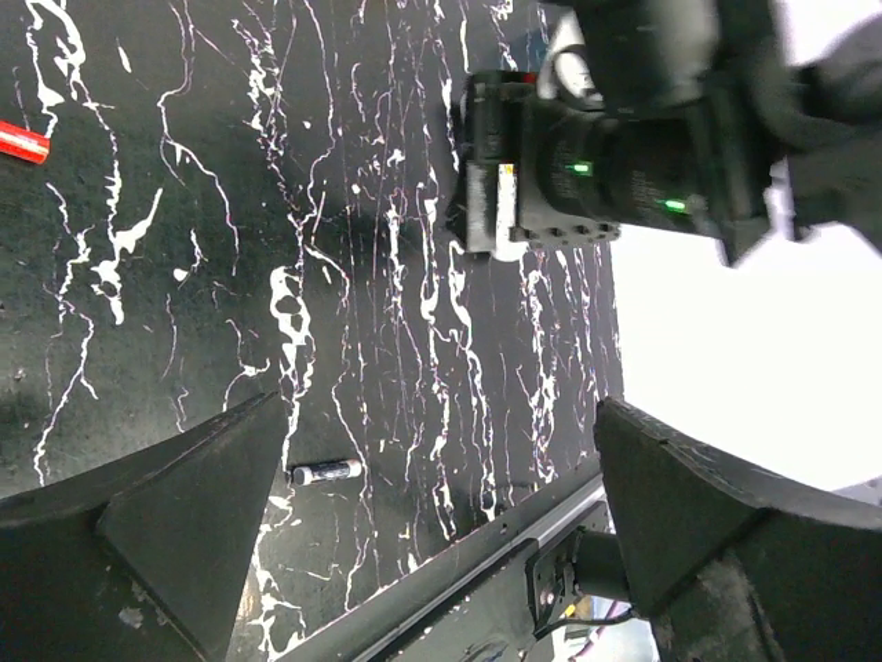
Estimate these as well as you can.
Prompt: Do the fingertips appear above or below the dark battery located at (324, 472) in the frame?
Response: The fingertips appear above the dark battery located at (324, 472) in the frame.

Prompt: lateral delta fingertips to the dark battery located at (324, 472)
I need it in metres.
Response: 0.064 metres left, roughly.

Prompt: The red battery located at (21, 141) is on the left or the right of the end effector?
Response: Hmm, left.

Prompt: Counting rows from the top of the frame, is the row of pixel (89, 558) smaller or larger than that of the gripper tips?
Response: The row number is larger for pixel (89, 558).

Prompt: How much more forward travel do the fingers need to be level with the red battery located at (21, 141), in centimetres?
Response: 9.5 centimetres or so.

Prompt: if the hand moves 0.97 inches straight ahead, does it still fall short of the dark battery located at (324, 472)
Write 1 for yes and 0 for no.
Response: 1

